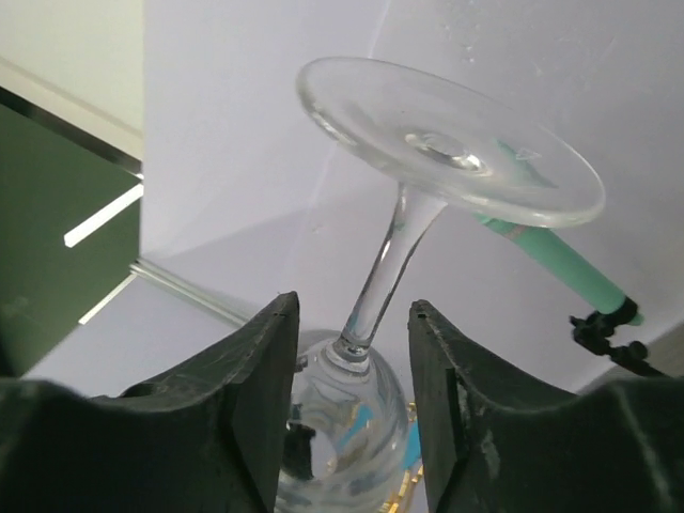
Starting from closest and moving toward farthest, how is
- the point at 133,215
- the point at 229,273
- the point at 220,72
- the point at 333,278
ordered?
the point at 220,72 < the point at 333,278 < the point at 229,273 < the point at 133,215

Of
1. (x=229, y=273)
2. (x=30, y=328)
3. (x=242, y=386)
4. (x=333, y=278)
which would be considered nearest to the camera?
(x=242, y=386)

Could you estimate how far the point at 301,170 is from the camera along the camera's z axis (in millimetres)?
746

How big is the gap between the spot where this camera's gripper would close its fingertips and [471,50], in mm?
522

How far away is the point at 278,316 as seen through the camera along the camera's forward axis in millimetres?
123

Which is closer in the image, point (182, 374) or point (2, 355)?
point (182, 374)

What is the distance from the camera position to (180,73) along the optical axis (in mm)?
722

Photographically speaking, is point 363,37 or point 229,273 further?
point 229,273

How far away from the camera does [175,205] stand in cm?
91.3

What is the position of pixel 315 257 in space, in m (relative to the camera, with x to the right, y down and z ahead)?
(-0.047, 0.001, 0.852)

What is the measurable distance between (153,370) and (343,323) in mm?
400

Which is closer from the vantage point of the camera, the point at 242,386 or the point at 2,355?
the point at 242,386

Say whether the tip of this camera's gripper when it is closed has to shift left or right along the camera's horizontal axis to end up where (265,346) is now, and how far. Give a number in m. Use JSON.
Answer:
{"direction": "left", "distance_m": 0.020}

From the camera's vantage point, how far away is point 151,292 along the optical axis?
3.356 feet

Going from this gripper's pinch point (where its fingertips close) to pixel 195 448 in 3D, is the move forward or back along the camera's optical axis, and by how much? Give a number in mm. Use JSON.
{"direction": "back", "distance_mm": 93}

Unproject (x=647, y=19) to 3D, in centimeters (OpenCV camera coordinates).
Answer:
(32.7, -25.4, 47.8)

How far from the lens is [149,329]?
3.244 ft

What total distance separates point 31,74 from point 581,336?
1.126 m

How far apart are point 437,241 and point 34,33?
33.97 inches

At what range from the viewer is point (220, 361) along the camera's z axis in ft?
0.303

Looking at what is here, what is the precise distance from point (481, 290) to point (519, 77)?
362mm

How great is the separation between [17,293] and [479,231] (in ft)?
5.524

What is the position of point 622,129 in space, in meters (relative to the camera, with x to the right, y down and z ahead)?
(0.346, -0.156, 0.553)

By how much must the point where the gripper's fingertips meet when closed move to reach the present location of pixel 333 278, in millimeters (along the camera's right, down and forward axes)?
(-17, 24, 718)

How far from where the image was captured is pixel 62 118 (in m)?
1.022

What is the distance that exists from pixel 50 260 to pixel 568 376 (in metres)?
1.491

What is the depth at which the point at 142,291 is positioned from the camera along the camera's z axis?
3.337 ft
